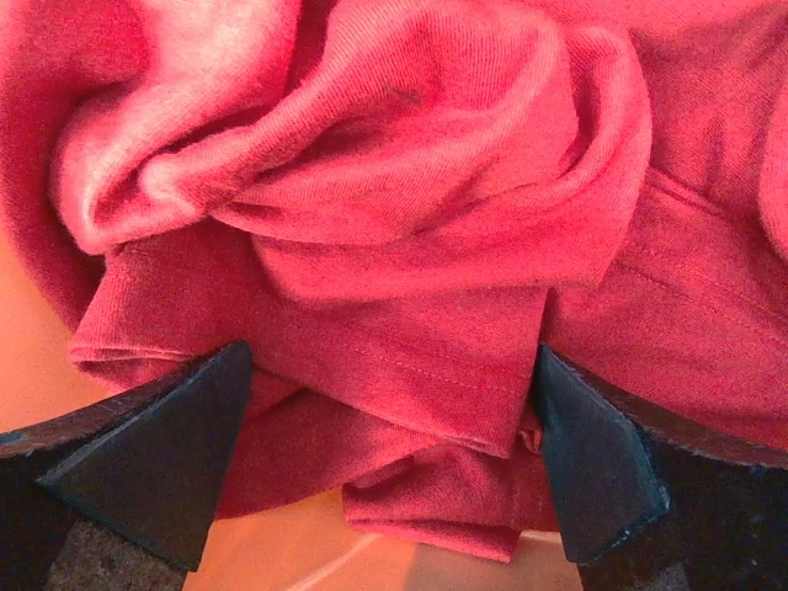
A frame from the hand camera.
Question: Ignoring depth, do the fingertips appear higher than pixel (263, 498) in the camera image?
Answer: yes

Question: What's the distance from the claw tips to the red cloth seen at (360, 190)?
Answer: 6.1 centimeters

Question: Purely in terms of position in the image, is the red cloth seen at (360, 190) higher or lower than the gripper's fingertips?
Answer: higher

